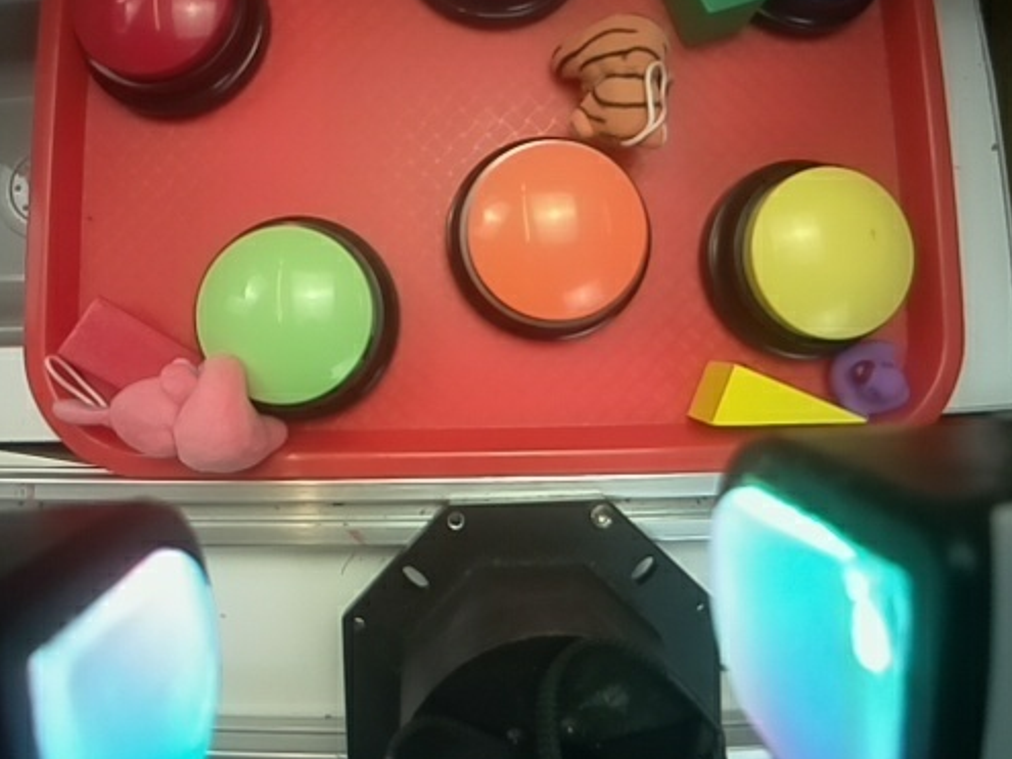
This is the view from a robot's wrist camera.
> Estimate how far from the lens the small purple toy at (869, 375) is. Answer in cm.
The depth is 28.7 cm.
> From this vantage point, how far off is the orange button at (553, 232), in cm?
Roughly 26.4 cm from the viewpoint.
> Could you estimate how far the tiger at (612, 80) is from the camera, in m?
Somewhere near 0.270 m.
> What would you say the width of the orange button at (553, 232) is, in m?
0.079 m
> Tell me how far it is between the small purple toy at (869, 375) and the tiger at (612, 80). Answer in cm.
Close to 16.9 cm.
